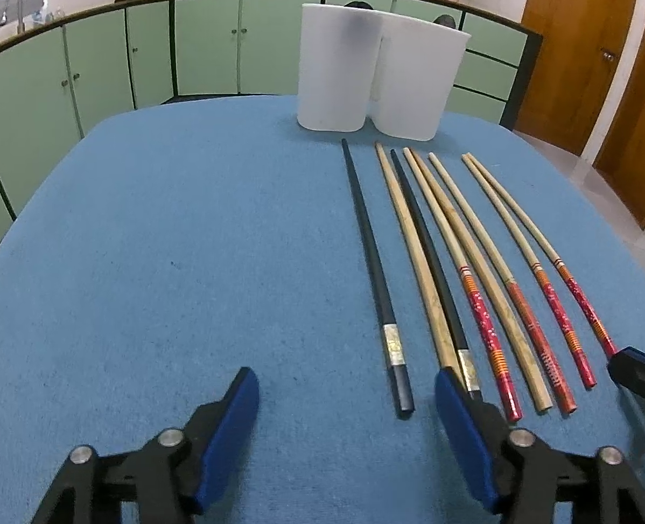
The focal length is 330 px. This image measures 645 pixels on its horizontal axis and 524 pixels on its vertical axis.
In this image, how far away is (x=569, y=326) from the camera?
0.143 meters

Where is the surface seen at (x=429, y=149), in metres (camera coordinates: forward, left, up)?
(0.287, -0.098, 0.107)

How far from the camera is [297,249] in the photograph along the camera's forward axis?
0.575 feet

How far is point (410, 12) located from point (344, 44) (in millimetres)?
1616

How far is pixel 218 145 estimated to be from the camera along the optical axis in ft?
0.869

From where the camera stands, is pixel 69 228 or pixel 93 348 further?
pixel 69 228

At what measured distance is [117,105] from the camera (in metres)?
1.324

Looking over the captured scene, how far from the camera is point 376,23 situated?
8.47 inches

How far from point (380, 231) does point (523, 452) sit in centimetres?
14.6

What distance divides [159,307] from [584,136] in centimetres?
301.9

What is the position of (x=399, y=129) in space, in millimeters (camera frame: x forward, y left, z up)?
(294, -71, 128)

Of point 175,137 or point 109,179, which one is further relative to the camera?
point 175,137

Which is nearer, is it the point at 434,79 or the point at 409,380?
the point at 409,380

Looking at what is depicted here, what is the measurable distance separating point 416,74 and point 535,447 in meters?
0.286

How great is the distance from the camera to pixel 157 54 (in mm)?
1497

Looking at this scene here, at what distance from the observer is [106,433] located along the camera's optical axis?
0.098 meters

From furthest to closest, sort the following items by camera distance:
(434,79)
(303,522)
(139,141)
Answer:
(139,141) → (434,79) → (303,522)

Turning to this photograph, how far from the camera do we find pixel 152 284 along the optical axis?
0.153 metres

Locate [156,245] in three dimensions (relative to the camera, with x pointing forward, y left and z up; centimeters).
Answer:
(17.3, 9.5, 1.1)

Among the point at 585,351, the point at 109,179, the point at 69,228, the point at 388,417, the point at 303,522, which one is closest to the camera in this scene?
the point at 303,522

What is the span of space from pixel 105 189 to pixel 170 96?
2.057 meters

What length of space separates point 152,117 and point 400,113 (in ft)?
0.905

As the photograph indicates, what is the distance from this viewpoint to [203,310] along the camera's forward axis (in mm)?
144
